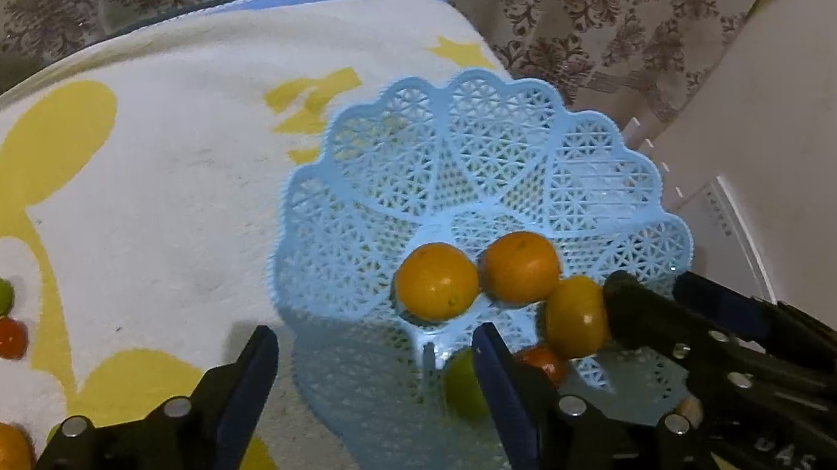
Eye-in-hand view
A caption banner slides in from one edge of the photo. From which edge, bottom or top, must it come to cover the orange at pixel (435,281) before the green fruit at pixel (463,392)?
top
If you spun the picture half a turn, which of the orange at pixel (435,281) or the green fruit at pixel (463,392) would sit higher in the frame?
the green fruit
